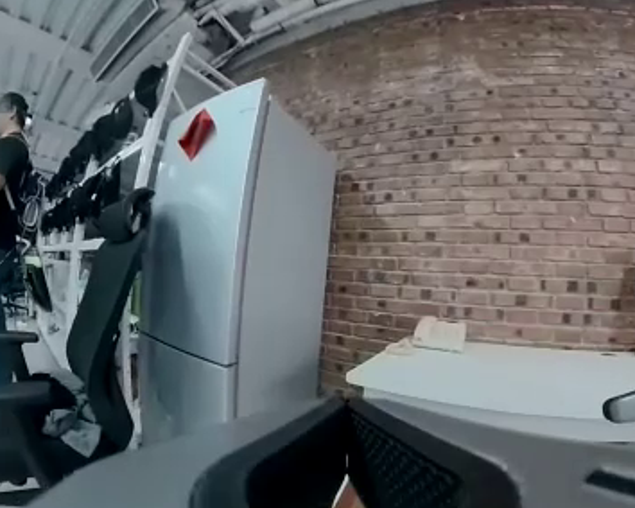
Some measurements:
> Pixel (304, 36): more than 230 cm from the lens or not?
No
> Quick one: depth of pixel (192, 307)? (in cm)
Around 75.0 cm.
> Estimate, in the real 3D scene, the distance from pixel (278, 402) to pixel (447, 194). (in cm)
101.8 cm
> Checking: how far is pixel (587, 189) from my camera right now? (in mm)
The camera is 727 mm from pixel (587, 189).
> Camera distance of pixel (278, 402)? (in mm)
I'd say 869 mm.
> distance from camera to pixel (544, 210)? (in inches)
Maybe 31.8 in.
